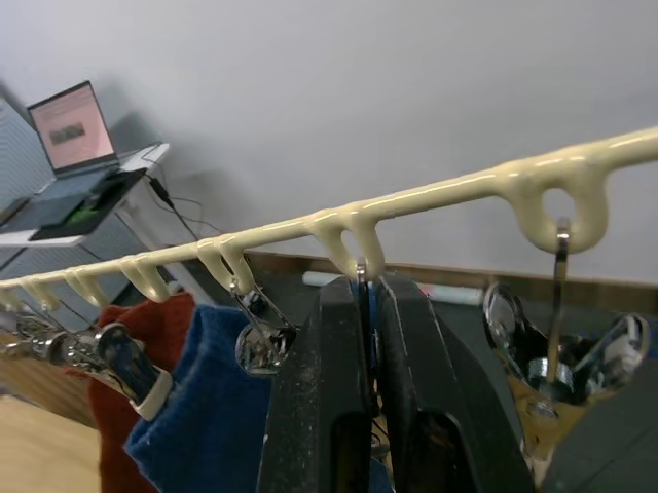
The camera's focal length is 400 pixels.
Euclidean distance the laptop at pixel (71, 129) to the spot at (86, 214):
325 millimetres
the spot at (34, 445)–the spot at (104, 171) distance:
802 millimetres
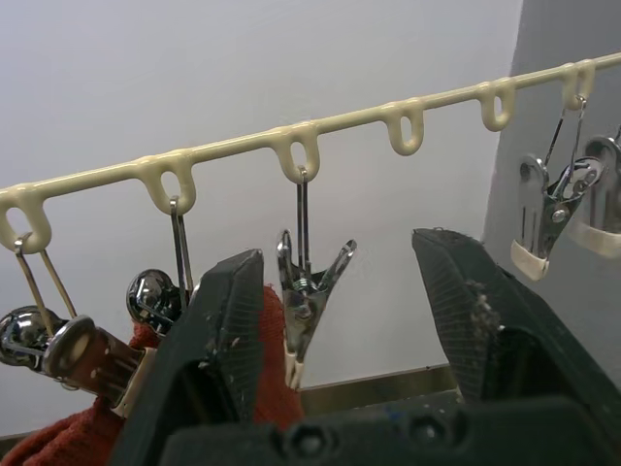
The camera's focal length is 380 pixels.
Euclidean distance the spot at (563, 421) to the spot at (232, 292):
59 millimetres
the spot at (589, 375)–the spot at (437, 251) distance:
38 millimetres
